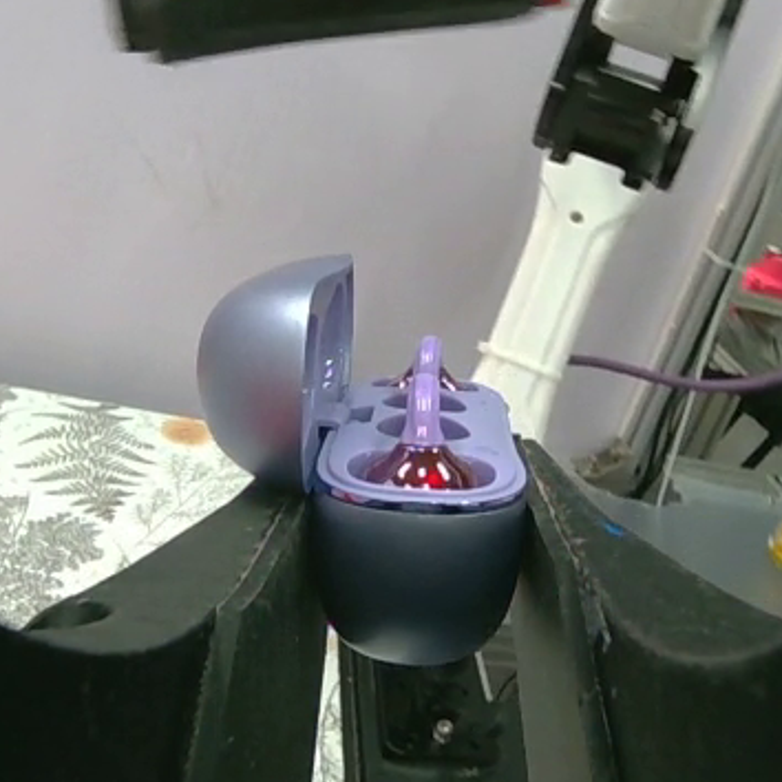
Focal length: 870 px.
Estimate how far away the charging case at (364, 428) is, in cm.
10.9
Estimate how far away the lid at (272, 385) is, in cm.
10.7
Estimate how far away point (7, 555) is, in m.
0.542
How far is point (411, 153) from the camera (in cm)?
71.8
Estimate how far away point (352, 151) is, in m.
0.711
